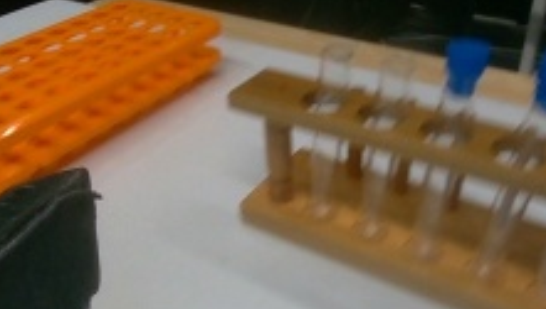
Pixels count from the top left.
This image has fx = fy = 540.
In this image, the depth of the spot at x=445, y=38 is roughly 81.0 inches.
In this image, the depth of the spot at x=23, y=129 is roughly 13.0 inches.
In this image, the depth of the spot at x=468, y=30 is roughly 66.5 inches.
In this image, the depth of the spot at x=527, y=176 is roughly 7.8 inches.
